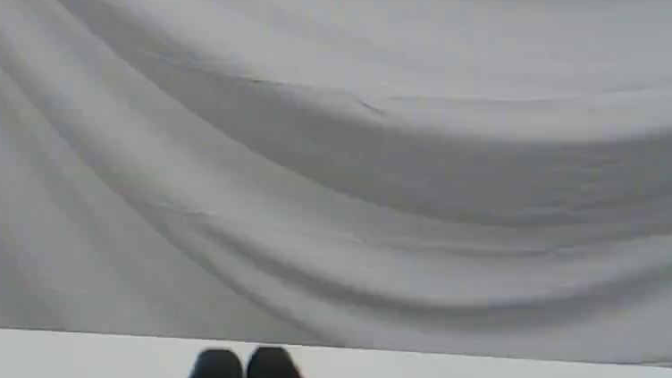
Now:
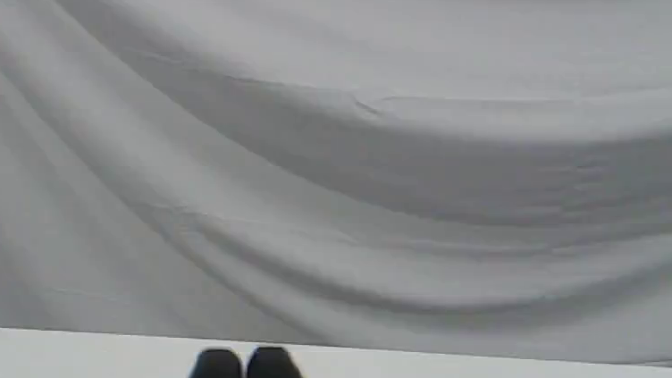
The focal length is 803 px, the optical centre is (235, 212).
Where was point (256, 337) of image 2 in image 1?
[258, 338]
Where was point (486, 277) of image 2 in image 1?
[490, 277]
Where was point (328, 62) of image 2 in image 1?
[331, 62]
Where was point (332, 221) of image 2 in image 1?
[336, 221]
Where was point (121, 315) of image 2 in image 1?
[125, 316]
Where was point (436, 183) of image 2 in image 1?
[440, 183]
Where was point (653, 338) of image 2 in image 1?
[659, 338]
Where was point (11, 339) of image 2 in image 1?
[12, 339]
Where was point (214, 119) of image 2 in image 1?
[218, 119]
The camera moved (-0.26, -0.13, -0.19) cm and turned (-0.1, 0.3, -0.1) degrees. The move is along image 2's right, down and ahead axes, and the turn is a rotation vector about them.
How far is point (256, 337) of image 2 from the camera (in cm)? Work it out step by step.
In image 1: (258, 338)
Lens distortion: small
With the camera's turn undone = (258, 338) rotated by (0.1, -0.3, 0.1) degrees = (254, 337)
Shift in x = 254 - 256 = -2 px, too small to triangulate
Estimated depth ≈ 140.3 cm
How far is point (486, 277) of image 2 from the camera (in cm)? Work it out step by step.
In image 1: (490, 277)
Lens distortion: small
With the camera's turn undone = (490, 277) rotated by (0.1, -0.3, 0.1) degrees = (485, 276)
Shift in x = 485 - 486 = -1 px, too small to triangulate
Estimated depth ≈ 132.4 cm
